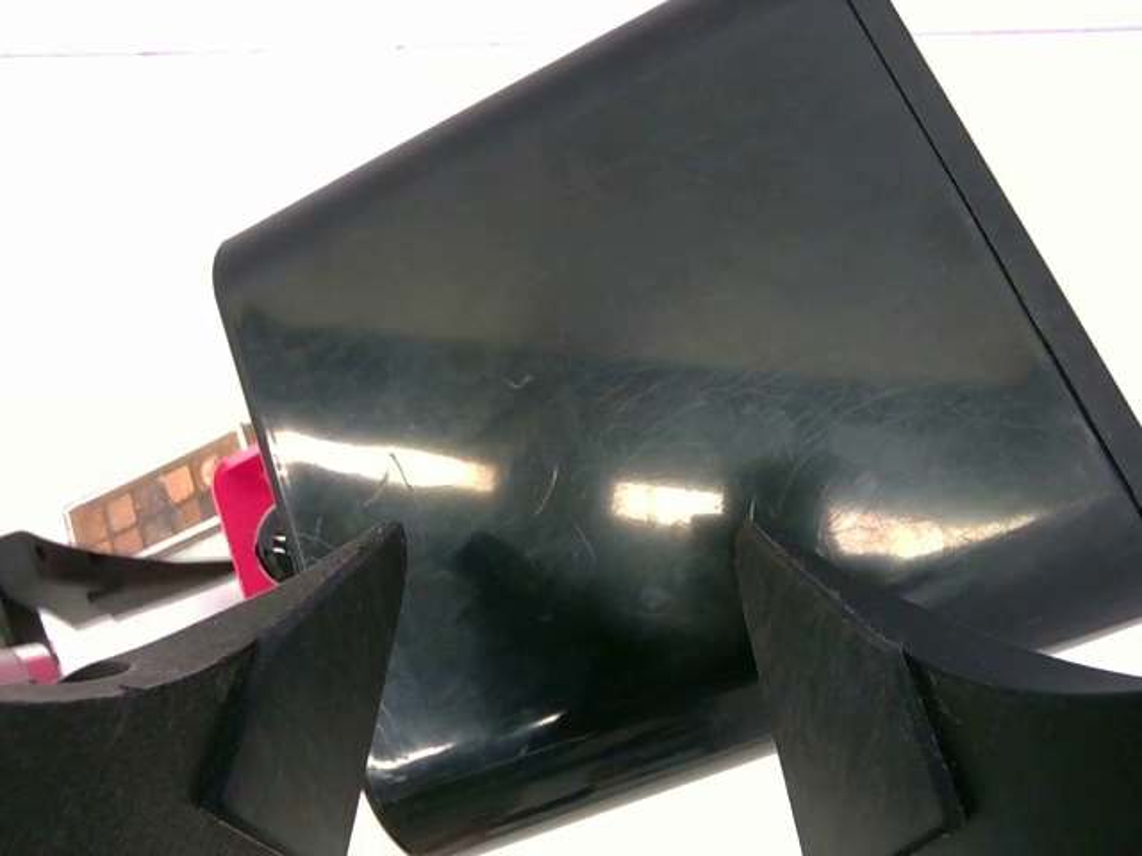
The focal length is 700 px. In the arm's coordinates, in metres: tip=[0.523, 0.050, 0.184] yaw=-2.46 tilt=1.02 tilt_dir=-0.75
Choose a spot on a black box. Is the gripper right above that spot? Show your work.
Black box: pixel (678, 393)
Spot straight below the gripper: (576, 543)
Gap right in the image ≈ 0.023 m
Gap up in the image ≈ 0.032 m
Image right, in the arm's axes = (cos(yaw), sin(yaw)) = (cos(-2.46), sin(-2.46)) = (-0.777, -0.630)
Image up, in the arm's axes = (-sin(yaw), cos(yaw)) = (0.630, -0.777)
Move = gap right * image right + gap up * image up = 0.023 * (-0.777, -0.630) + 0.032 * (0.630, -0.777) = (0.002, -0.039) m
New position = tip + move = (0.523, 0.050) + (0.002, -0.039) = (0.525, 0.011) m
Distance to move = sqrt(0.002^2 + (-0.039)^2) = 0.039 m
Lined up (within 0.02 m)? 0.039 >= 0.02, so no
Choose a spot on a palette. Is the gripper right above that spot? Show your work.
Palette: pixel (161, 503)
Spot straight below the gripper: (576, 543)
Gap right in the image ≈ -0.284 m
Gap up in the image ≈ 0.026 m
Image right, in the arm's axes = (cos(yaw), sin(yaw)) = (cos(-2.46), sin(-2.46)) = (-0.777, -0.630)
Image up, in the arm's axes = (-sin(yaw), cos(yaw)) = (0.630, -0.777)
Move = gap right * image right + gap up * image up = -0.284 * (-0.777, -0.630) + 0.026 * (0.630, -0.777) = (0.237, 0.159) m
New position = tip + move = (0.523, 0.050) + (0.237, 0.159) = (0.760, 0.209) m
Distance to move = sqrt(0.237^2 + 0.159^2) = 0.285 m
Lined up (within 0.02 m)? 0.285 >= 0.02, so no
